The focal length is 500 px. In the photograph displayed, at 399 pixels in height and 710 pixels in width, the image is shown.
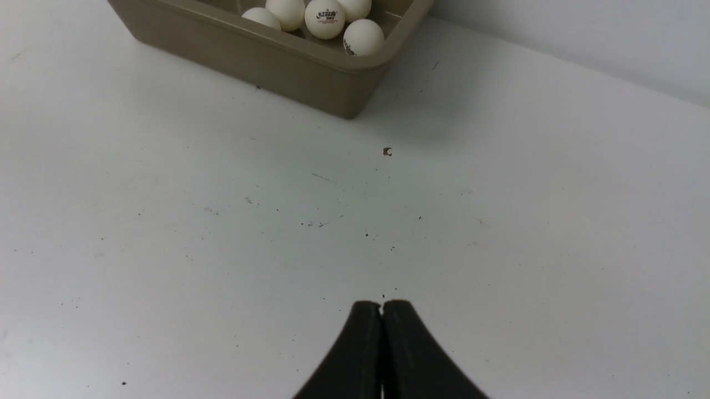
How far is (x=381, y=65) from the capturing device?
0.369 meters

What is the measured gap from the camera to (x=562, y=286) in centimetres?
38.0

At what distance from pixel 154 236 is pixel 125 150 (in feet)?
0.298

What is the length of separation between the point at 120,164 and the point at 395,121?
0.772 feet

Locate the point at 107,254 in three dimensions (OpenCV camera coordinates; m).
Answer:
(-0.186, 0.033, 0.363)

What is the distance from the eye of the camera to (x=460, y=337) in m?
0.351

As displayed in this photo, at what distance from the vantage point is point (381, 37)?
482 millimetres

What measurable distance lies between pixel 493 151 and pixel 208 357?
0.290 m

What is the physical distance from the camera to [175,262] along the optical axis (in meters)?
0.364

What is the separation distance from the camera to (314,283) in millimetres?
364

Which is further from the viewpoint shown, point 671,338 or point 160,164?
point 160,164

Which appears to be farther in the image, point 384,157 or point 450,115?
point 450,115

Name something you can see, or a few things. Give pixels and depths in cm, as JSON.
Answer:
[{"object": "balls", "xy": [324, 17], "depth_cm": 48.1}]

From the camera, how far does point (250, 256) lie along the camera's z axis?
0.372 m

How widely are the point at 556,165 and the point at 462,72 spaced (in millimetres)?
136

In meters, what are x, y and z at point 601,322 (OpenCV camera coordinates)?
(0.170, 0.083, 0.366)

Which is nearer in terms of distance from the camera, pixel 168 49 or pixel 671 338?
pixel 671 338

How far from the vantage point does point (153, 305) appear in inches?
13.61
